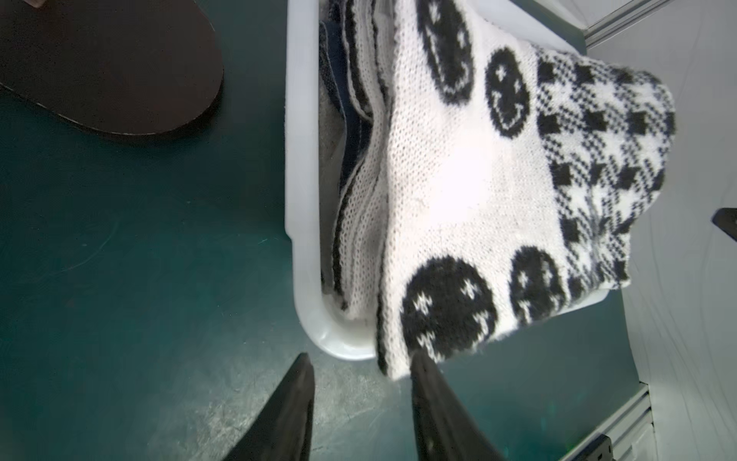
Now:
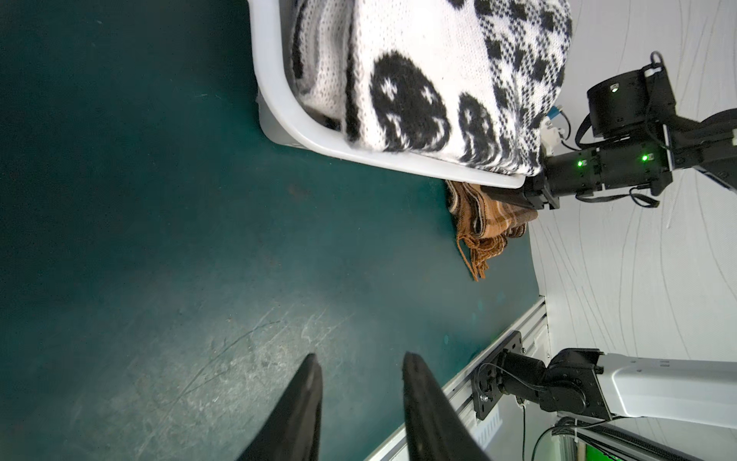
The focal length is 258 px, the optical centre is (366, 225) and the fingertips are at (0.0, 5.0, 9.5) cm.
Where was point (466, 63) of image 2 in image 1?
[524, 201]
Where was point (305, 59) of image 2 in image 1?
[343, 273]
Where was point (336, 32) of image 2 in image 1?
[371, 244]
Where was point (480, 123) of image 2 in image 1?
[539, 279]
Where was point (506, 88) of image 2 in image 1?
[577, 217]
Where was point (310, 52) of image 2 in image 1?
[347, 264]
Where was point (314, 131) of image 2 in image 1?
[350, 344]
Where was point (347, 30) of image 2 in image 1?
[381, 251]
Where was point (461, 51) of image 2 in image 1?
[519, 187]
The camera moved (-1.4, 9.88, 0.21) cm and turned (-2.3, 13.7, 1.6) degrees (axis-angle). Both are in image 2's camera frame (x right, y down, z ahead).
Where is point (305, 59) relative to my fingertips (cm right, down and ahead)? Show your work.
Match in image 1: (343, 273)
Lens distortion: small
With the camera's turn undone = (343, 273) rotated by (2.3, -13.7, -1.6) degrees = (280, 266)
Shift in y = 266 - 59 = 207 px
Pixels from centre = 266 - 225 = 41 px
Depth = (focal length * move down - pixels from centre * move ahead) / shift = (258 * 9.88 - 41 * 0.21) / 207 = (2549.04 - 8.61) / 207 = 2540.43 / 207 = 12.3 cm
Right of the camera ≈ -2.9 cm
Down from the camera ≈ -7.4 cm
Offset = (right, down, depth) - fingertips = (-2.9, -7.4, 12.3) - (0.0, 5.0, 9.5) = (-2.9, -12.4, 2.8) cm
Would the fingertips close on that exact spot? no
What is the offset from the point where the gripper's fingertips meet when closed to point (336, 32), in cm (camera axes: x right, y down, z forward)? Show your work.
Match in image 1: (371, 244)
Lens distortion: small
With the camera's turn undone = (371, 244) rotated by (2.3, -13.7, -1.6) degrees = (309, 235)
Shift in y = 235 - 32 = 203 px
Pixels from centre = 235 - 225 = 10 px
Depth = (focal length * move down - pixels from centre * move ahead) / shift = (258 * 9.88 - 10 * 0.21) / 203 = (2549.04 - 2.1) / 203 = 2546.94 / 203 = 12.5 cm
Right of the camera ≈ -1.5 cm
Down from the camera ≈ -8.7 cm
Offset = (right, down, depth) - fingertips = (-1.5, -8.7, 12.5) - (0.0, 5.0, 9.5) = (-1.5, -13.7, 3.0) cm
Would the fingertips close on that exact spot? no
